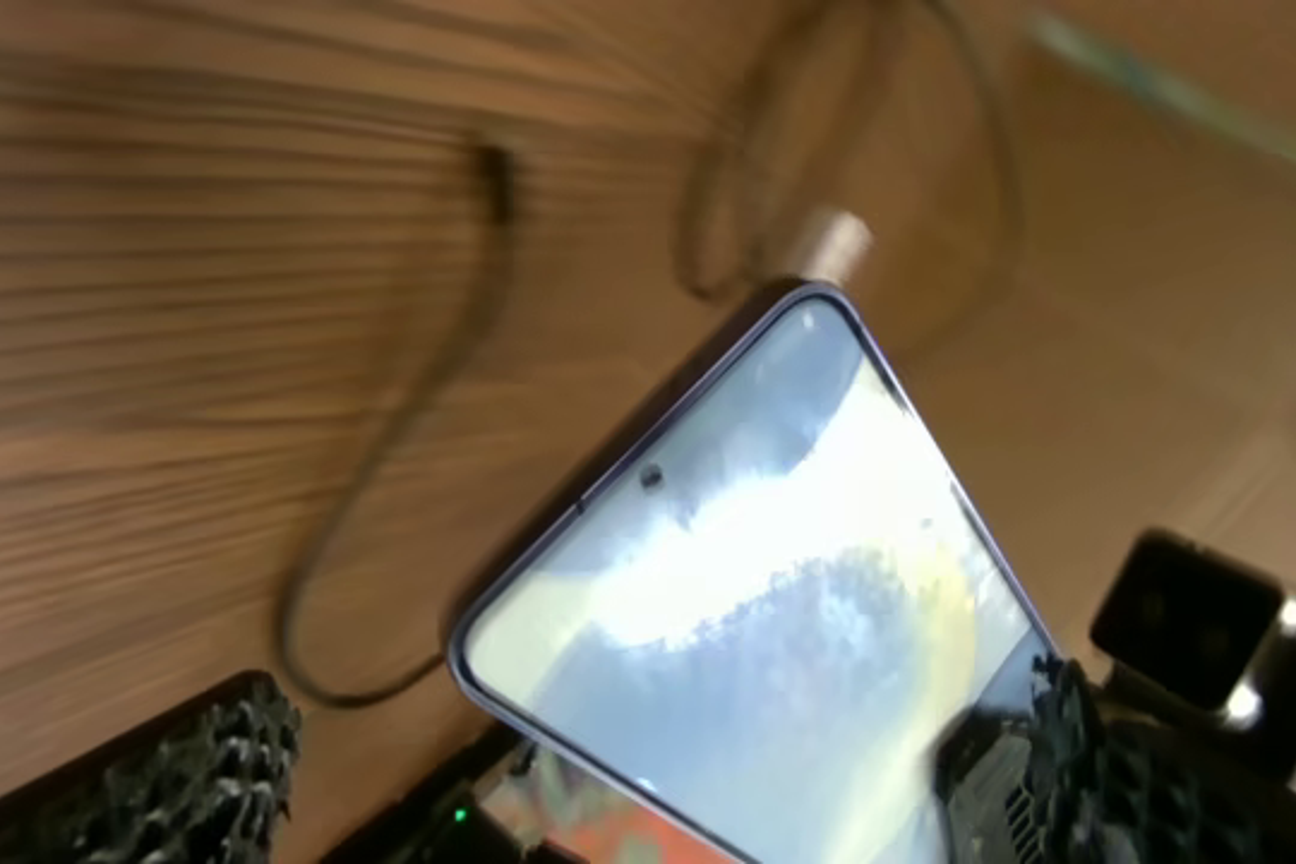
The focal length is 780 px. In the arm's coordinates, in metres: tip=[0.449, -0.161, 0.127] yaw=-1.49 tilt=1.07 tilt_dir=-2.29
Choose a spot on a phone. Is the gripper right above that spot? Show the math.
Phone: at (745, 620)
Going straight down, the gripper lands at: (521, 592)
Error right in the image ≈ 0.020 m
Error up in the image ≈ -0.023 m
Image right, in the arm's axes = (cos(yaw), sin(yaw)) = (cos(-1.49), sin(-1.49)) = (0.081, -0.997)
Image up, in the arm's axes = (-sin(yaw), cos(yaw)) = (0.997, 0.081)
Move = error right · image right + error up · image up = 0.020 · (0.081, -0.997) + (-0.023) · (0.997, 0.081) = (-0.021, -0.022) m
Goal = tip + move = (0.449, -0.161) + (-0.021, -0.022) = (0.428, -0.183) m
Length of the move = √((-0.021)² + (-0.022)²) = 0.030 m
Lined up (within 0.02 m)? 0.030 ≥ 0.02, so no
